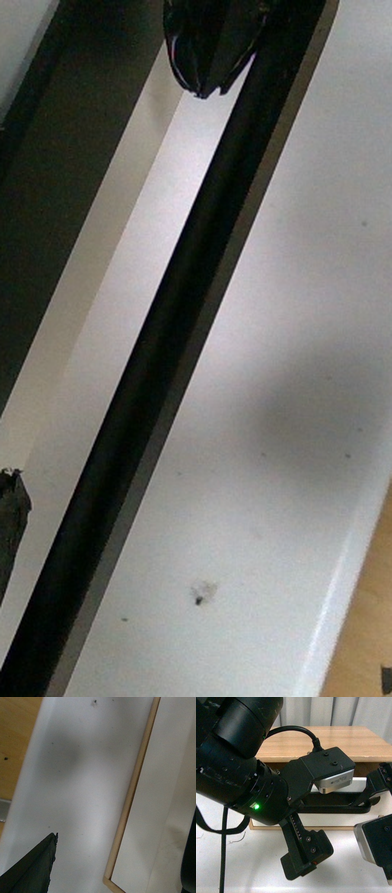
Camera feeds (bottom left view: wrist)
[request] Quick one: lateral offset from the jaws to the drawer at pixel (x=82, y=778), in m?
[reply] Laterally, the drawer at pixel (x=82, y=778) lies away from the gripper tips by 0.037 metres to the left.
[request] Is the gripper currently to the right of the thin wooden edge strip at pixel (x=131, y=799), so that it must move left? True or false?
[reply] false
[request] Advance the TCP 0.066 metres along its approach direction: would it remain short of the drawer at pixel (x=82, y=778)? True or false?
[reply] true
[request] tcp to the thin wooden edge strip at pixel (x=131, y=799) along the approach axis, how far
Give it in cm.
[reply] Projected onto the approach axis, the distance from the fingertips to the thin wooden edge strip at pixel (x=131, y=799) comes to 15.2 centimetres.
